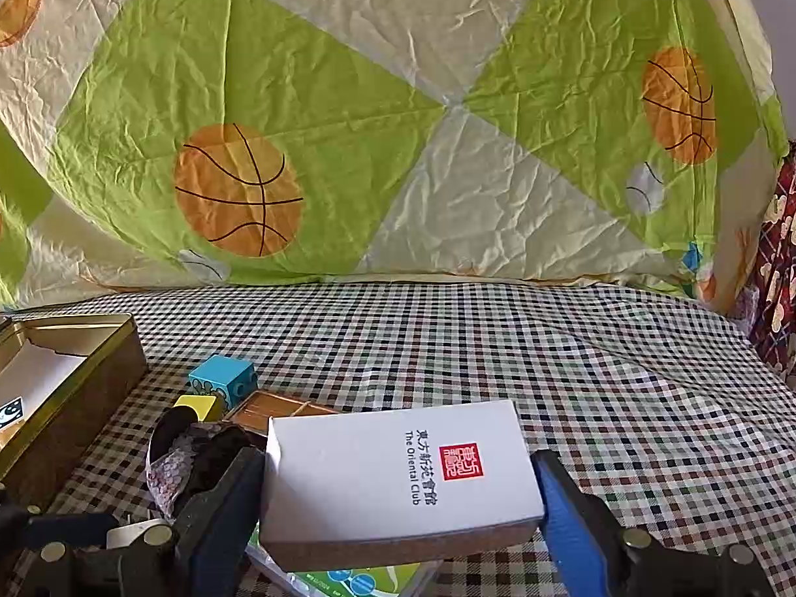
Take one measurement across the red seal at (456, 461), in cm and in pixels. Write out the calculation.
Physical size ≈ 1.1 cm
Edge pixels: (441, 464), (480, 458)
Size in pixels = sqrt((480 - 441)^2 + (464 - 458)^2) = 39 px
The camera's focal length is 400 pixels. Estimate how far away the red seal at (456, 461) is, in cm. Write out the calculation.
Depth = focal length * physical size / size in pixels = 400 * 1.1 / 39 = 11.3 cm
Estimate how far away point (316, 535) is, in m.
0.091
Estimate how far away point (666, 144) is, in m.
0.362
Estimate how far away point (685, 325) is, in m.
0.358
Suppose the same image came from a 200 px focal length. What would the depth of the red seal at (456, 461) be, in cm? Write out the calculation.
Depth = focal length * physical size / size in pixels = 200 * 1.1 / 39 = 5.6 cm
